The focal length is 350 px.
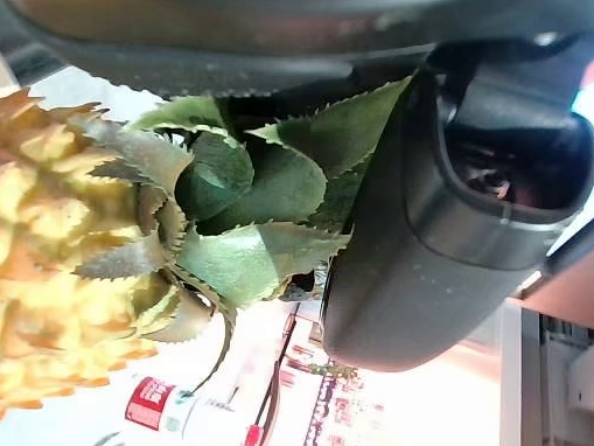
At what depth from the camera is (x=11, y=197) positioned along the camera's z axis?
78 millimetres

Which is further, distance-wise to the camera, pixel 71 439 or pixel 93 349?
pixel 71 439

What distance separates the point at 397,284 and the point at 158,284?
0.054 meters

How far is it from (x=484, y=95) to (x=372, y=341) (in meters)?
0.054

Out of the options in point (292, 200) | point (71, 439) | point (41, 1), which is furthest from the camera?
point (71, 439)

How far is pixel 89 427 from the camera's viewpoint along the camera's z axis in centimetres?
46.8

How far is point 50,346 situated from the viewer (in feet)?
0.260

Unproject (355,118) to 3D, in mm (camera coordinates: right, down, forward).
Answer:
(11, -20, 67)

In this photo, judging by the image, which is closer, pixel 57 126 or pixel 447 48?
pixel 447 48

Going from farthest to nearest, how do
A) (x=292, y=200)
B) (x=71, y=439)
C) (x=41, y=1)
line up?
(x=71, y=439), (x=292, y=200), (x=41, y=1)

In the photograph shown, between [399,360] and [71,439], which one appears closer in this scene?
[399,360]

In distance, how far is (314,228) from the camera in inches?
2.84

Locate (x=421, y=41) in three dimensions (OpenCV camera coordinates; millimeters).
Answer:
(18, -26, 49)

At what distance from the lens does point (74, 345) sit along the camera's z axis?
80 mm

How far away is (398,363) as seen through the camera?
8.3 centimetres

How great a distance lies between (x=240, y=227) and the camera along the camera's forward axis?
0.073 metres

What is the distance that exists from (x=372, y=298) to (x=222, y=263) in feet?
0.108

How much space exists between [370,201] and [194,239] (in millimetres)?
38

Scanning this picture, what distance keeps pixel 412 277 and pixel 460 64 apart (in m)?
0.035

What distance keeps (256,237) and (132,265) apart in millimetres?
27

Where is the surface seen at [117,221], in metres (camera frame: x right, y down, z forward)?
(-0.038, 0.000, 0.078)

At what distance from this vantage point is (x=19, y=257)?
7.7 centimetres

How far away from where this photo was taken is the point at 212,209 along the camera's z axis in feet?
0.255
